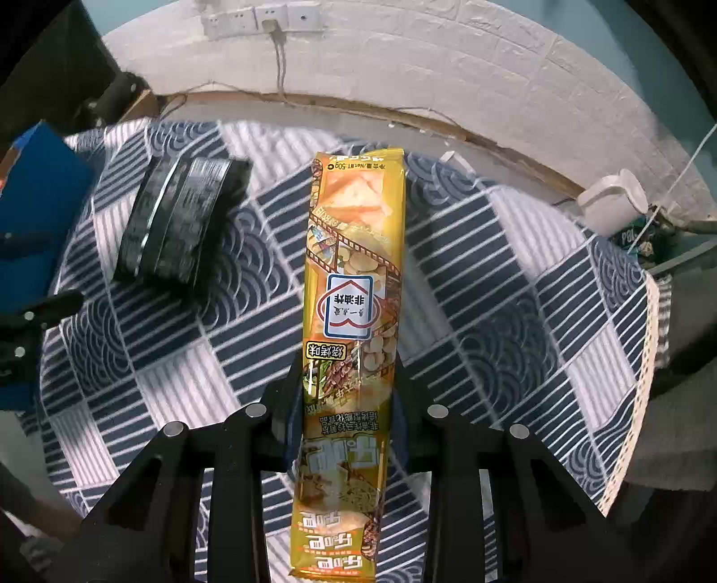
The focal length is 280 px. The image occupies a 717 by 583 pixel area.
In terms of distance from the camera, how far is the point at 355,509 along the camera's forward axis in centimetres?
8.2

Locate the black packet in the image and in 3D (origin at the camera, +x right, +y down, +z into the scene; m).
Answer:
[179, 220], at (-0.121, -0.050, 0.168)

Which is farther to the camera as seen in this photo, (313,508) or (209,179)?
(209,179)

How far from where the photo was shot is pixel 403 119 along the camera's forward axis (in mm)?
638

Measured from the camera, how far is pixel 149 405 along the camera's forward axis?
16.0 centimetres

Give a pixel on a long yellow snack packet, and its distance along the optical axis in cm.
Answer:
(353, 287), 10.0 cm

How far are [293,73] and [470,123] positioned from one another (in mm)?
491

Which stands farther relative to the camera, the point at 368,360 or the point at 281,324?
the point at 281,324

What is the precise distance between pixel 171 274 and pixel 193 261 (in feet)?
0.062

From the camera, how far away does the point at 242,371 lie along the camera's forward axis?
17.0 centimetres

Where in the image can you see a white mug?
[614,202]

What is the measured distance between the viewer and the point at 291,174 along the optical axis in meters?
0.182

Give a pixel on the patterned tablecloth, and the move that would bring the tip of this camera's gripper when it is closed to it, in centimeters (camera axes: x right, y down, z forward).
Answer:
(493,278), offset (10.0, -4.4, 4.4)

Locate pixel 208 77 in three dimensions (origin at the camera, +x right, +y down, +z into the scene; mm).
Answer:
(-449, -686, 611)

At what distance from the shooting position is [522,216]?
17.1 cm

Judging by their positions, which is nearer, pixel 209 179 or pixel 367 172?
pixel 367 172

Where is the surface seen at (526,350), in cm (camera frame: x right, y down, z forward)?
(12.9, 4.4, 16.6)

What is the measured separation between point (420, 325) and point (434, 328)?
0.034ft

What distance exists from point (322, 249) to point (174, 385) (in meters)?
0.158

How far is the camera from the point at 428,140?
0.636m

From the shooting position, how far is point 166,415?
0.527 feet
